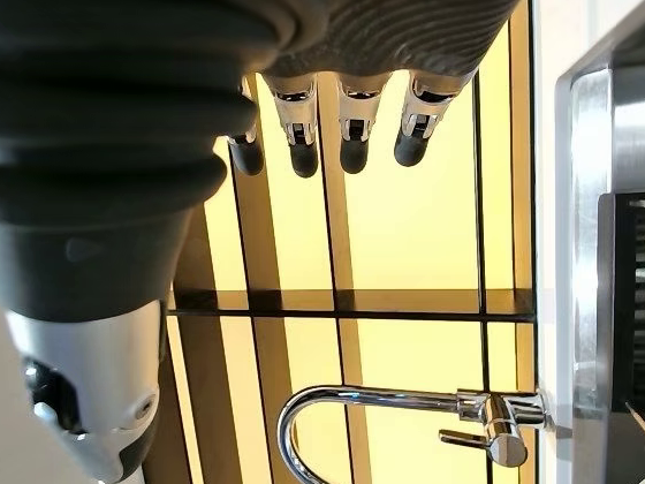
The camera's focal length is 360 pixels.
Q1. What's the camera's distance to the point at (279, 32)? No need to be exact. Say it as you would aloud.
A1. Seven centimetres.

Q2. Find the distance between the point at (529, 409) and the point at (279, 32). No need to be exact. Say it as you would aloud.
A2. Fifty-two centimetres.

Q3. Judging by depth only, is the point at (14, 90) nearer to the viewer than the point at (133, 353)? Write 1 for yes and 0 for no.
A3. 1

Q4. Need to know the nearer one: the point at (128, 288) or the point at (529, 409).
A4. The point at (128, 288).

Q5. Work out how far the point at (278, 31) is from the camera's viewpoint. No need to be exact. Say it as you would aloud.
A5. Seven centimetres.

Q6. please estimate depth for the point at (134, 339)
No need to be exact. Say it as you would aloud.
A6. Six centimetres.

